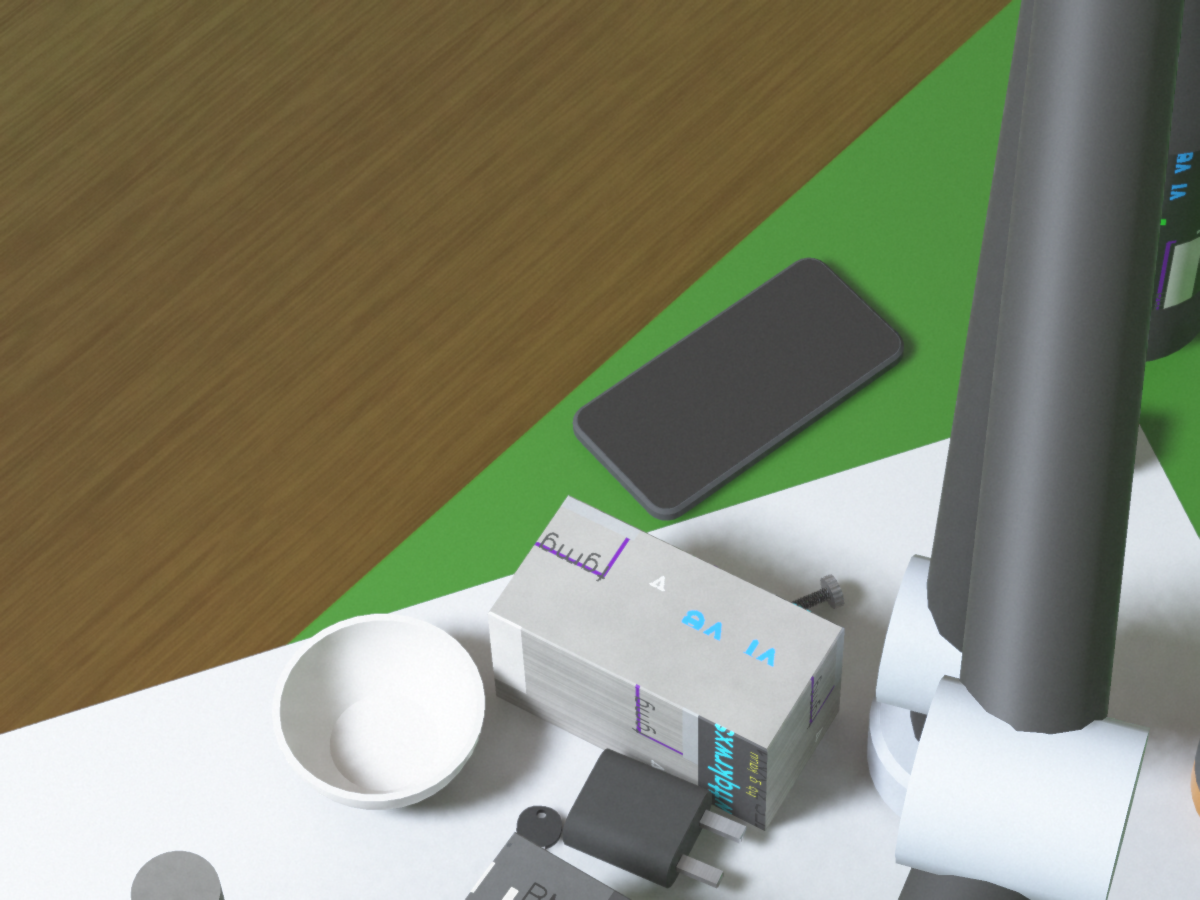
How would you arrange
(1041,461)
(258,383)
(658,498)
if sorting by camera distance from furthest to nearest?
(258,383)
(658,498)
(1041,461)

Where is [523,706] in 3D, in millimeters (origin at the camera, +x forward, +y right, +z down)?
(1463, -32, 107)

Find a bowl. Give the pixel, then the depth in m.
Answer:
[378,711], 1.463 m

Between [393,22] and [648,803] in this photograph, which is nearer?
[648,803]

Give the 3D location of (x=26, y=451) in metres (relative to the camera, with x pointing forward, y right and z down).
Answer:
(1.894, -0.308, 0.001)

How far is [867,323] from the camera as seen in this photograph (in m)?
1.56

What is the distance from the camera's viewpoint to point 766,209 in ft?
8.01

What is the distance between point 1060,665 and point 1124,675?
0.42 metres

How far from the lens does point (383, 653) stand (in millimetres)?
1463

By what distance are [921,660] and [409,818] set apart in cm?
23.2

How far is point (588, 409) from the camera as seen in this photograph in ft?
5.04

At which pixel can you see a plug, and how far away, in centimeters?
(645, 821), 141.1 centimeters

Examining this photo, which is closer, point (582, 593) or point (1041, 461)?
point (1041, 461)

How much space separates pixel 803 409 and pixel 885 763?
190 millimetres

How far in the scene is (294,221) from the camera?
1964 millimetres

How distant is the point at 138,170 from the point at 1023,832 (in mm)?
886

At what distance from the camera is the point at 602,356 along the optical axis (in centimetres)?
237.9

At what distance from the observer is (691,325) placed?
61.82 inches

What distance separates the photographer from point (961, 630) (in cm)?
133.6
